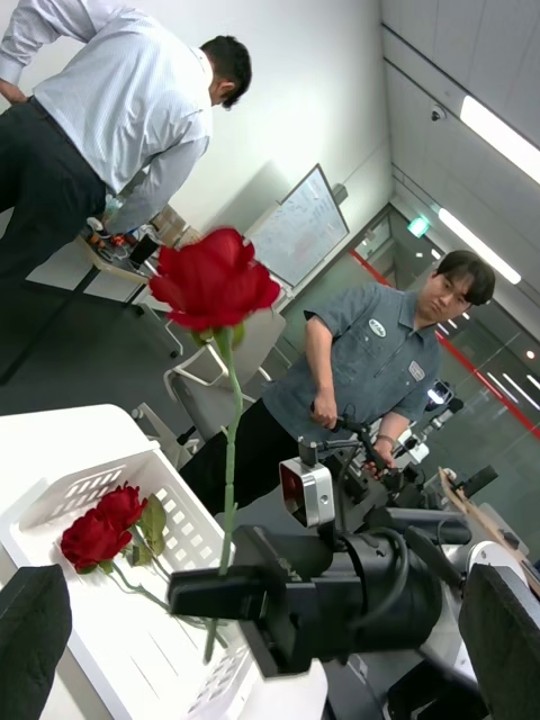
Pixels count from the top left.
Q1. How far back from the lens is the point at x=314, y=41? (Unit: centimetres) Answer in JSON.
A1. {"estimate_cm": 287}

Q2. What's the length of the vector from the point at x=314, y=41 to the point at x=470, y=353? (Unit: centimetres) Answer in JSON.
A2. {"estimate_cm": 398}

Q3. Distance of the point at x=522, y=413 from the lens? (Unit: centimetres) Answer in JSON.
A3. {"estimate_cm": 518}

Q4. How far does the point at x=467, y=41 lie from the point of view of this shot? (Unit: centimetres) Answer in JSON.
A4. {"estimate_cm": 283}

